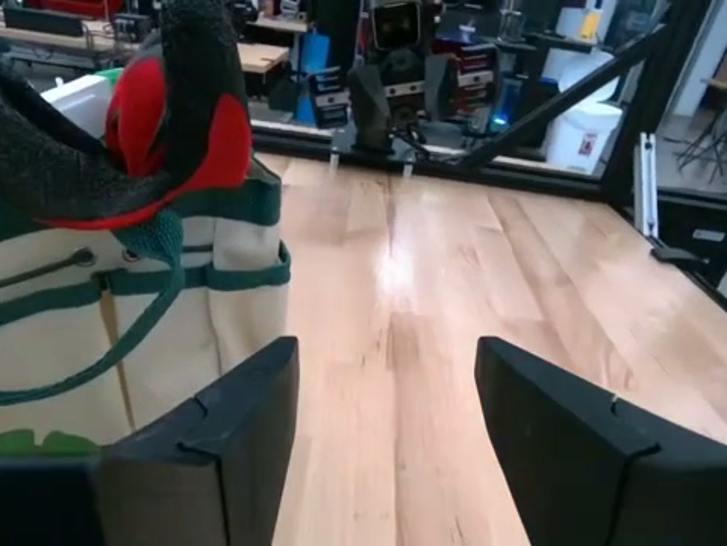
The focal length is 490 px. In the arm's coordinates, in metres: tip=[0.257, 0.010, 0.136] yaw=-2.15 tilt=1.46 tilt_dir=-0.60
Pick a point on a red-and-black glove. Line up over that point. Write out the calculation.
Red-and-black glove: at (153, 129)
Where the gripper would land: below the picture
Offset right in the picture ≈ -0.089 m
Offset up in the picture ≈ 0.109 m
Picture right, in the arm's axes = (cos(yaw), sin(yaw)) = (cos(-2.15), sin(-2.15)) = (-0.547, -0.837)
Picture up, in the arm's axes = (-sin(yaw), cos(yaw)) = (0.837, -0.547)
Move = offset right * picture right + offset up * picture up = -0.089 * (-0.547, -0.837) + 0.109 * (0.837, -0.547) = (0.140, 0.015) m
New position = tip + move = (0.257, 0.010) + (0.140, 0.015) = (0.397, 0.025) m
Length of the move = sqrt(0.140^2 + 0.015^2) = 0.141 m
Lined up already (within 0.02 m)? 0.141 >= 0.02, so no
